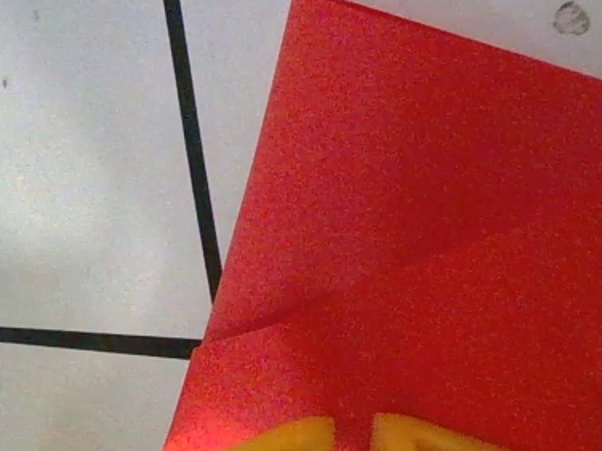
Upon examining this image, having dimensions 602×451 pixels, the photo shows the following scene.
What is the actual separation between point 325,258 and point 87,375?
7.6 cm

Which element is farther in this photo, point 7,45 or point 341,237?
point 7,45

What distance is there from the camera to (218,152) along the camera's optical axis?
0.342ft

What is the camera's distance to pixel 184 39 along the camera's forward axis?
0.10m

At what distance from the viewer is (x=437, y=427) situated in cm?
8.2

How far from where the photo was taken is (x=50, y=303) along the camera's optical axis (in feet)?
0.47

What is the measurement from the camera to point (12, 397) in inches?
6.32

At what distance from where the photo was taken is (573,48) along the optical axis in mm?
68

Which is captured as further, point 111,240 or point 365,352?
point 111,240

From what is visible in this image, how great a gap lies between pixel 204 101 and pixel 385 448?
2.38 inches

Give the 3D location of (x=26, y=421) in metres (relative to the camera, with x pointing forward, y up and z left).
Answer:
(0.159, -0.048, 0.067)

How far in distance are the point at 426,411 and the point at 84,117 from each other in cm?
8.6

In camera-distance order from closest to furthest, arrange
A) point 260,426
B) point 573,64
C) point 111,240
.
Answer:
point 573,64 → point 260,426 → point 111,240

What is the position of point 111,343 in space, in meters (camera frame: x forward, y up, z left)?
(0.131, -0.024, 0.038)

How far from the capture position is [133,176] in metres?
0.12

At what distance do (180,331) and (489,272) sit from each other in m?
0.06

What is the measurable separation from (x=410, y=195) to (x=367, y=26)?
23 mm

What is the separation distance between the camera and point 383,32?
7.9cm

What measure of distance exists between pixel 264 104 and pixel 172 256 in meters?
0.04

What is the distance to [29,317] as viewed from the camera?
0.489ft

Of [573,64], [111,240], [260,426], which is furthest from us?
[111,240]

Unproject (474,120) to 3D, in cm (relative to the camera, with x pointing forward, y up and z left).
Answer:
(7.3, 1.2, -2.0)

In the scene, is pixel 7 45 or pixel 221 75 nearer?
pixel 221 75
